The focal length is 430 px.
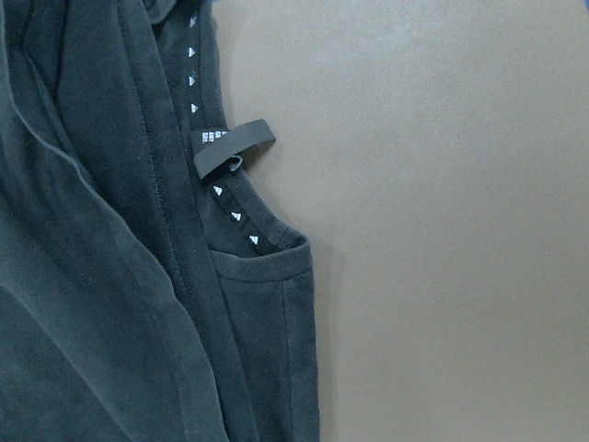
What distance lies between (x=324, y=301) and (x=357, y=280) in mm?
23

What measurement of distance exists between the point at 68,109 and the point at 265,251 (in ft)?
0.55

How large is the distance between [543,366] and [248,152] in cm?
20.4

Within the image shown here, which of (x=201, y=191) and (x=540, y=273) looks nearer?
(x=540, y=273)

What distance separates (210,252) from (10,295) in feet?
0.46

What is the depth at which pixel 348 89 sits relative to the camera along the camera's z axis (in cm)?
26.1

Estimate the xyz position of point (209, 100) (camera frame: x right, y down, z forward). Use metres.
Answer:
(-0.056, -0.077, 0.274)

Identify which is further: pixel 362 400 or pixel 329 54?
pixel 329 54

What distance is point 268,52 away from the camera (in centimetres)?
27.5

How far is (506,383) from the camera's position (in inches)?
8.78

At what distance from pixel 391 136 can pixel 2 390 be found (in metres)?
0.29

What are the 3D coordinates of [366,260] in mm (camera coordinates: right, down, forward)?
(41, 23, 245)

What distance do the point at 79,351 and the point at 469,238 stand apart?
23.0 cm

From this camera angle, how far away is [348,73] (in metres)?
0.26

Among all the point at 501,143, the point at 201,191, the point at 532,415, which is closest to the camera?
the point at 532,415

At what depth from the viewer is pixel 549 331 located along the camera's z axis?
0.22 meters

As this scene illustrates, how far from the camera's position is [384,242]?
0.24m

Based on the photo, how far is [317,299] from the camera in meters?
0.25

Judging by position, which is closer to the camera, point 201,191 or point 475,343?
point 475,343

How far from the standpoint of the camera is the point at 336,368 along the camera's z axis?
24.0cm

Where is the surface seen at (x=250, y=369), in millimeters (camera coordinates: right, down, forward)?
(-26, 86, 245)

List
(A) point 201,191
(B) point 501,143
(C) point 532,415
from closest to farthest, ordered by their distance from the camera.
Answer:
(C) point 532,415 → (B) point 501,143 → (A) point 201,191

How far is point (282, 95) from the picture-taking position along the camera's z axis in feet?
0.88
